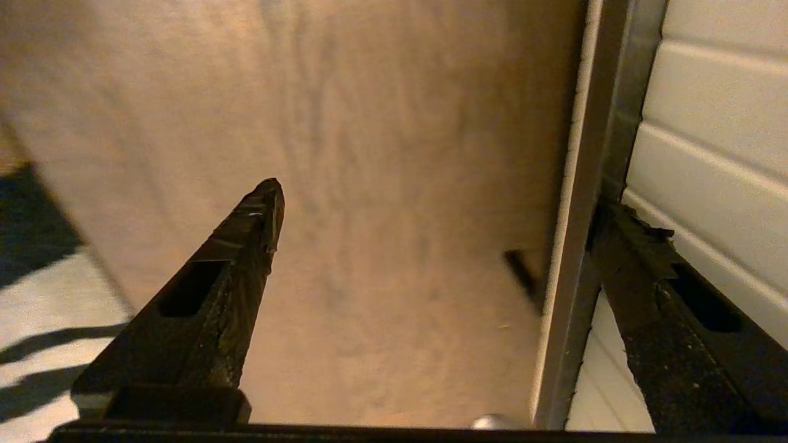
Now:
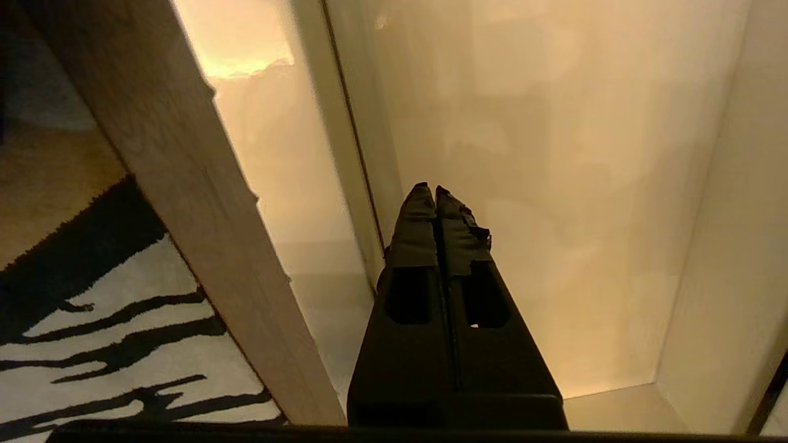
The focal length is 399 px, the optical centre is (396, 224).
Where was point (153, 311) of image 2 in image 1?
[63, 346]
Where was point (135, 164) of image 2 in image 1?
[36, 147]
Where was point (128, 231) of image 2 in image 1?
[25, 240]
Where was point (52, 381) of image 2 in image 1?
out of view
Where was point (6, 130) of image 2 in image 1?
out of view
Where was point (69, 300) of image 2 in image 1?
out of view
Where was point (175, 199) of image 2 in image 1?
[98, 200]
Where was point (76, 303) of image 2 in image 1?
out of view
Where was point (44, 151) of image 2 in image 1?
out of view
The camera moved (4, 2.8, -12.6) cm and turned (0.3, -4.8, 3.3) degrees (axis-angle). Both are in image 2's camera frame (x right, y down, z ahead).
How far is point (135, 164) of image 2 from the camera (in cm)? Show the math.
Same point in image 1: (36, 147)
Lens distortion: small
With the camera's turn undone = (36, 147) rotated by (-0.3, 4.8, -3.3) degrees = (89, 173)
Disparity in x = 89 - 135 = -46 px
Pixels from centre = 89 - 396 = -307 px
Depth = (focal length × move right - pixels from centre × move ahead) / disparity = (399 × 4 - (-307) × (-12.6)) / (-46) = (1596 - 3868.2) / (-46) = -2272.2 / (-46) = 49.4 cm
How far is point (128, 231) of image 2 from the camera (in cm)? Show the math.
Same point in image 1: (25, 240)
Lens distortion: small
With the camera's turn undone = (25, 240) rotated by (-0.3, 4.8, -3.3) degrees = (84, 260)
Disparity in x = 84 - 128 = -44 px
Pixels from centre = 84 - 396 = -312 px
Depth = (focal length × move right - pixels from centre × move ahead) / disparity = (399 × 4 - (-312) × (-12.6)) / (-44) = (1596 - 3931.2) / (-44) = -2335.2 / (-44) = 53.1 cm
